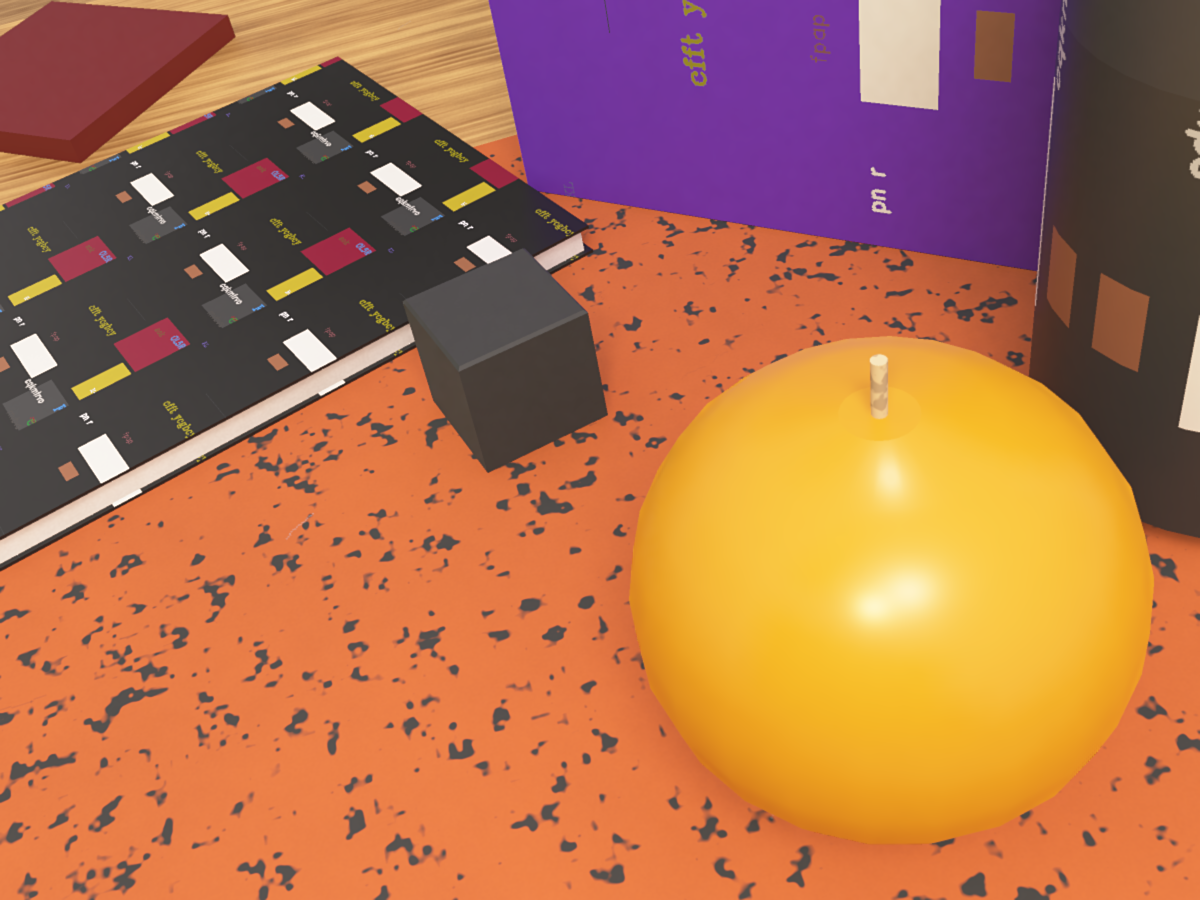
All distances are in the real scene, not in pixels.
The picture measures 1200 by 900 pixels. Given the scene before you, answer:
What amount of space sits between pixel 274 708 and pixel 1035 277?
210mm

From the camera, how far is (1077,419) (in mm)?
212

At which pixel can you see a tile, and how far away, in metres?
(94,72), 0.493 metres

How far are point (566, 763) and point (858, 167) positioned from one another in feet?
0.57

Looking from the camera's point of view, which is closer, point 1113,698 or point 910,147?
point 1113,698

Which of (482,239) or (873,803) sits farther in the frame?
(482,239)

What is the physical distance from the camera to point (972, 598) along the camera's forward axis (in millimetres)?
186

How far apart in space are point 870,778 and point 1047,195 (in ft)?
0.41

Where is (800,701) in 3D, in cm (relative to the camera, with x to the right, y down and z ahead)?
(2.8, 3.6, 19.2)

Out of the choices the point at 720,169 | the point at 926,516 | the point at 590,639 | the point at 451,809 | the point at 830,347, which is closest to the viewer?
the point at 926,516

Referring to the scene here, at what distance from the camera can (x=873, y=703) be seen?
188mm

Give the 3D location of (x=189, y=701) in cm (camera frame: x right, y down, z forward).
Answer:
(-8.5, 5.2, 28.2)

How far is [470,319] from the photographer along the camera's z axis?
0.31 metres

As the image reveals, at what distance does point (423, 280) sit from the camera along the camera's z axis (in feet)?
1.20

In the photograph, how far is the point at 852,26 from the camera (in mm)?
320

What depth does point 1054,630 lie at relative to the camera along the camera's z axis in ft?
0.62

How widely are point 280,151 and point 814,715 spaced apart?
0.988ft

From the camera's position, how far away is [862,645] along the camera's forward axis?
18.7 cm
